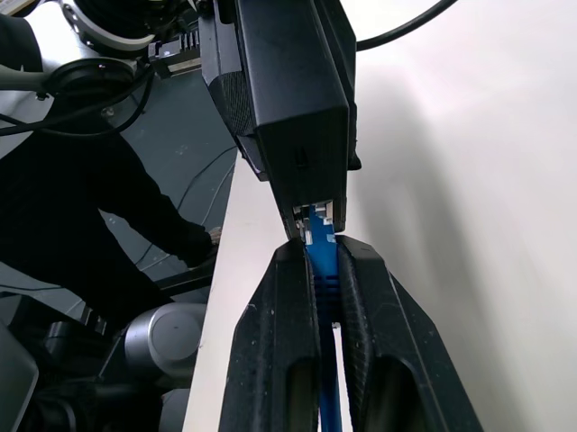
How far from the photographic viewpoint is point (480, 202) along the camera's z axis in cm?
21.5

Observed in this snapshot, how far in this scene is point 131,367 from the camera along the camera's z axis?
39.3 cm

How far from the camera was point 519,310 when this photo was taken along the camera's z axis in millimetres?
176

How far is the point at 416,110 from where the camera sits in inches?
10.89

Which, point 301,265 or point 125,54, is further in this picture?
point 125,54

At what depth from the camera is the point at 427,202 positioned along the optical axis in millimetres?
230

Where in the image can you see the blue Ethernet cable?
(322, 269)

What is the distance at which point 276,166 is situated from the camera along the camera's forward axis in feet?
0.262

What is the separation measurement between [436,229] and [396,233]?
24 millimetres

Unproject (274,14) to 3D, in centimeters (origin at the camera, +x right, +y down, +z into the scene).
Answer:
(-0.2, -4.6, 8.0)

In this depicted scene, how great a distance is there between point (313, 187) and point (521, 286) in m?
0.155

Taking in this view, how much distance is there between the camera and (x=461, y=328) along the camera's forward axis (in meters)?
0.180

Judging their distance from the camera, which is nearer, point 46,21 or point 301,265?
point 301,265

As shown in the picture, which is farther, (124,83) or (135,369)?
(135,369)

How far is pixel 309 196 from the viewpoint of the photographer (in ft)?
0.295

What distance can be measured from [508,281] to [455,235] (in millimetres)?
38

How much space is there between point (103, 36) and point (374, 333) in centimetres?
25.1

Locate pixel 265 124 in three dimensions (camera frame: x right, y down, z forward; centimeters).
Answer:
(-0.4, -1.8, 7.0)
